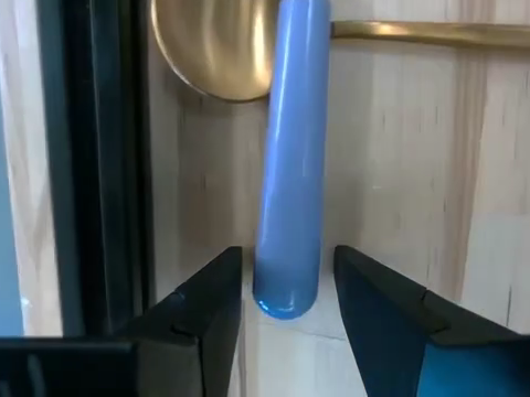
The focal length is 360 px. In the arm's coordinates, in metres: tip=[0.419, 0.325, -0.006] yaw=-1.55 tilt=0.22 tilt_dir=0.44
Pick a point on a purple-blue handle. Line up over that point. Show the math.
Purple-blue handle: at (290, 178)
Spot straight below the gripper: (292, 263)
Gap right in the picture ≈ 0.000 m
Gap up in the picture ≈ 0.028 m
Picture right, in the arm's axes = (cos(yaw), sin(yaw)) = (cos(-1.55), sin(-1.55)) = (0.021, -1.000)
Picture up, in the arm's axes = (-sin(yaw), cos(yaw)) = (1.000, 0.021)
Move = gap right * picture right + gap up * picture up = 0.000 * (0.021, -1.000) + 0.028 * (1.000, 0.021) = (0.028, 0.001) m
Target = tip + move = (0.419, 0.325) + (0.028, 0.001) = (0.447, 0.326) m
Length of the move = sqrt(0.028^2 + 0.001^2) = 0.028 m
Lined up before moving (within 0.02 m)? 0.028 >= 0.02, so no
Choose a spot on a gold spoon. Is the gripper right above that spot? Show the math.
Gold spoon: at (214, 50)
Spot straight below the gripper: (292, 263)
Gap right in the picture ≈ -0.020 m
Gap up in the picture ≈ 0.059 m
Picture right, in the arm's axes = (cos(yaw), sin(yaw)) = (cos(-1.55), sin(-1.55)) = (0.021, -1.000)
Picture up, in the arm's axes = (-sin(yaw), cos(yaw)) = (1.000, 0.021)
Move = gap right * picture right + gap up * picture up = -0.020 * (0.021, -1.000) + 0.059 * (1.000, 0.021) = (0.059, 0.021) m
Target = tip + move = (0.419, 0.325) + (0.059, 0.021) = (0.478, 0.346) m
Length of the move = sqrt(0.059^2 + 0.021^2) = 0.063 m
Lined up (within 0.02 m)? 0.063 >= 0.02, so no
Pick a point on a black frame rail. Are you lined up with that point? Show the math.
Black frame rail: at (104, 165)
Spot straight below the gripper: (292, 263)
Gap right in the picture ≈ -0.048 m
Gap up in the picture ≈ 0.031 m
Picture right, in the arm's axes = (cos(yaw), sin(yaw)) = (cos(-1.55), sin(-1.55)) = (0.021, -1.000)
Picture up, in the arm's axes = (-sin(yaw), cos(yaw)) = (1.000, 0.021)
Move = gap right * picture right + gap up * picture up = -0.048 * (0.021, -1.000) + 0.031 * (1.000, 0.021) = (0.030, 0.049) m
Target = tip + move = (0.419, 0.325) + (0.030, 0.049) = (0.449, 0.374) m
Length of the move = sqrt(0.030^2 + 0.049^2) = 0.057 m
Lined up (within 0.02 m)? 0.057 >= 0.02, so no
